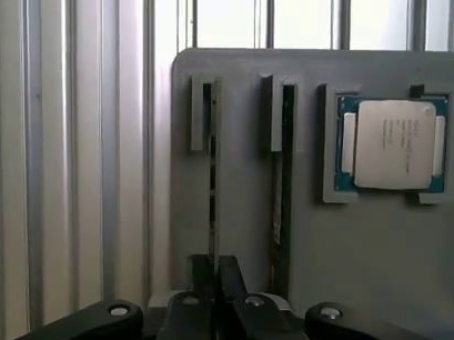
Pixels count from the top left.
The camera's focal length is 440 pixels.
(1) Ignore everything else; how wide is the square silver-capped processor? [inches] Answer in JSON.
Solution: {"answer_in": 1.5}
